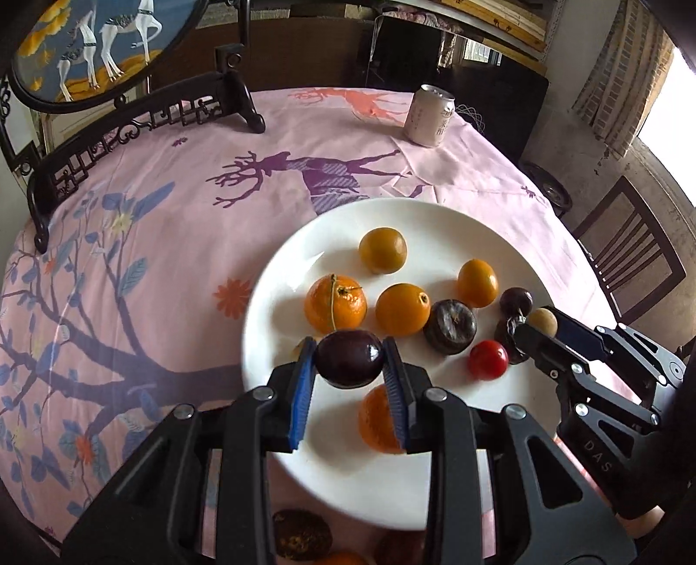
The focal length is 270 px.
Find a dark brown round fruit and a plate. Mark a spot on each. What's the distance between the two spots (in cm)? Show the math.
Dark brown round fruit: pixel (349, 357), depth: about 10.3 cm
Plate: pixel (380, 489), depth: about 12.2 cm
Gap across the image: about 9.8 cm
Depth gap = 12.2 - 10.3 = 1.9 cm
Distance = sqrt(gap across the image^2 + depth gap^2) = sqrt(9.8^2 + 1.9^2) = 10.0 cm
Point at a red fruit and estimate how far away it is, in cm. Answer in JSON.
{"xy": [486, 361], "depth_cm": 16.0}
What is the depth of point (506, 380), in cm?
17.8
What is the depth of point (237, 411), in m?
0.063
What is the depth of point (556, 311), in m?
0.134
